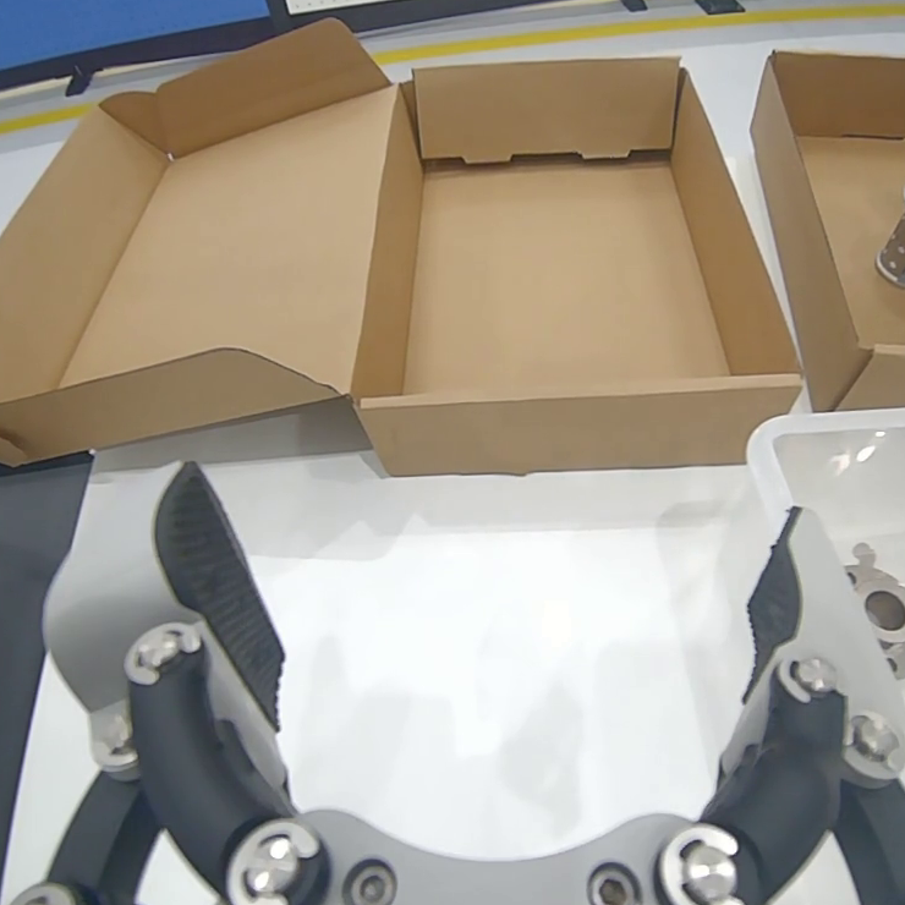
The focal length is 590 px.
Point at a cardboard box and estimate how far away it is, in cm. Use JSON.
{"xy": [525, 267], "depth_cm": 40.2}
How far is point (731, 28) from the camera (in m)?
1.348
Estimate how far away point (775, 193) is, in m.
0.398
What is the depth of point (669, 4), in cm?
144.9
